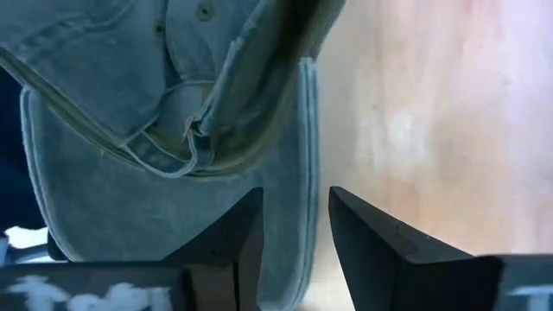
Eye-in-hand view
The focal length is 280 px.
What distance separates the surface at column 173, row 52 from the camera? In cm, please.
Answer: 17.2 cm from the camera.
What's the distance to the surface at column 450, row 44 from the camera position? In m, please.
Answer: The depth is 0.113 m.
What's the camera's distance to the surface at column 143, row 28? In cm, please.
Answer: That's 17.9 cm.
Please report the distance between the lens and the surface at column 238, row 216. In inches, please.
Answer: Roughly 3.0 in.
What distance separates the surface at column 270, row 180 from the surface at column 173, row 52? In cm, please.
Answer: 10.4 cm or so.
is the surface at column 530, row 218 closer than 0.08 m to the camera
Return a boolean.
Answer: false
